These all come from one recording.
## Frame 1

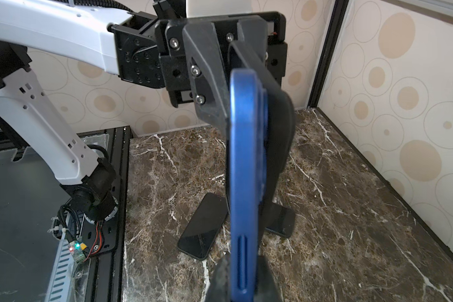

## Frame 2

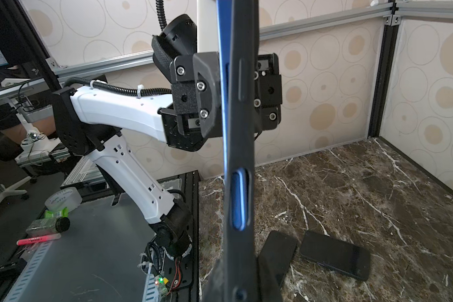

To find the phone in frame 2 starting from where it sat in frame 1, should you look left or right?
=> right
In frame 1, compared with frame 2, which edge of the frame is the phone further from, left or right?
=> right
